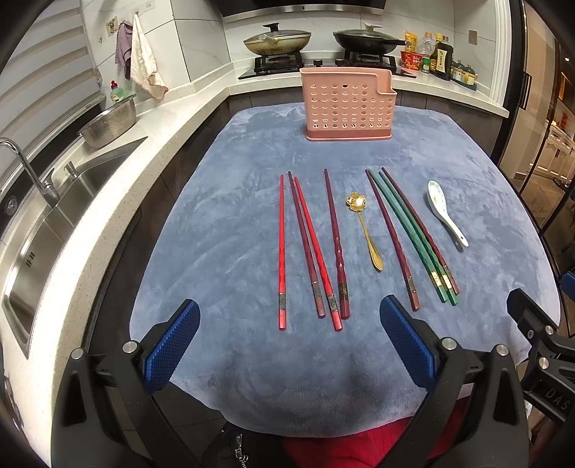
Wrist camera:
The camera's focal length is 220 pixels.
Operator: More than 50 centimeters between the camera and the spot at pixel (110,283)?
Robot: No.
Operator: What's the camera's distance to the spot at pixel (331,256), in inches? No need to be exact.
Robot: 10 inches.
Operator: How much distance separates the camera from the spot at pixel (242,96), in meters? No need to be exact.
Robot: 0.72 meters.
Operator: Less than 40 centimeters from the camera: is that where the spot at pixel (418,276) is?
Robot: Yes.
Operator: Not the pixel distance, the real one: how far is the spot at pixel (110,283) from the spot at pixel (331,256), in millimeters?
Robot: 323 millimeters.
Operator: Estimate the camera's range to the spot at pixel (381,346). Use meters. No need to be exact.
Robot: 0.18 meters.
